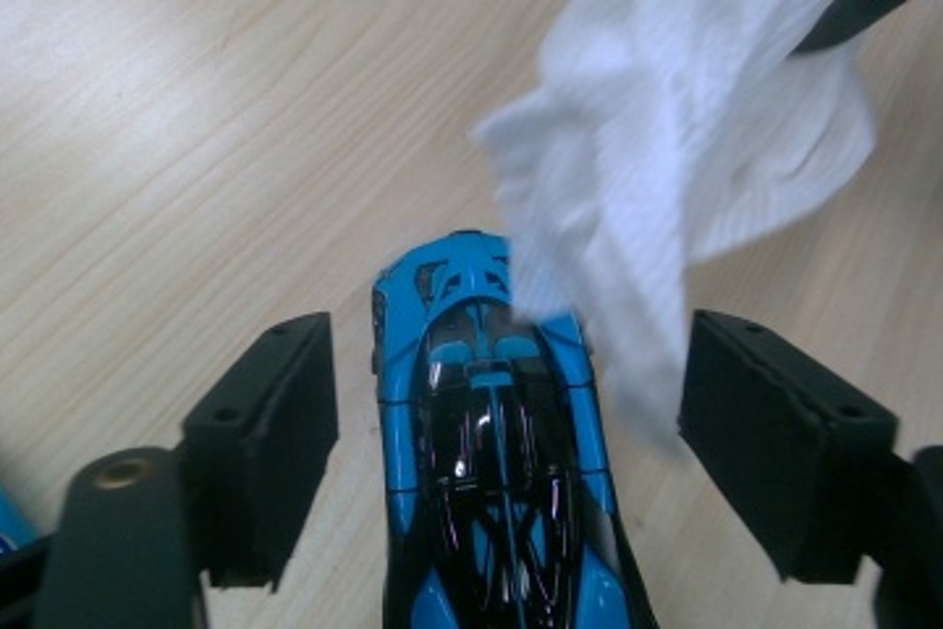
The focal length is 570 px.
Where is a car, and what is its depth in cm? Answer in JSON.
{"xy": [506, 551], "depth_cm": 13.9}
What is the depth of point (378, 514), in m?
0.173
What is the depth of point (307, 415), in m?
0.081
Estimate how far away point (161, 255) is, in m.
0.212
